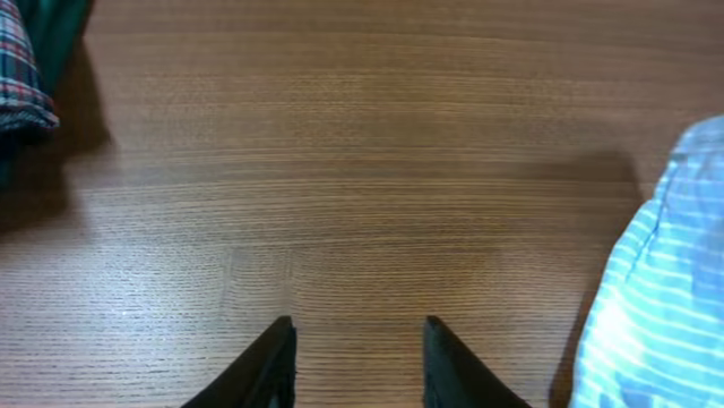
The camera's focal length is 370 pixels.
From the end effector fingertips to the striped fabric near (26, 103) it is 25.0cm.
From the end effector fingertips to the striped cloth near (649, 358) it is 21.1cm.
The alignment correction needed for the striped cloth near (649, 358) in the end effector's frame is 16.7cm right and 10.0cm down.
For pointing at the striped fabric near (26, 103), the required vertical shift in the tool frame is up.
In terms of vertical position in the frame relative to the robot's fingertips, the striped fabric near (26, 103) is further up.
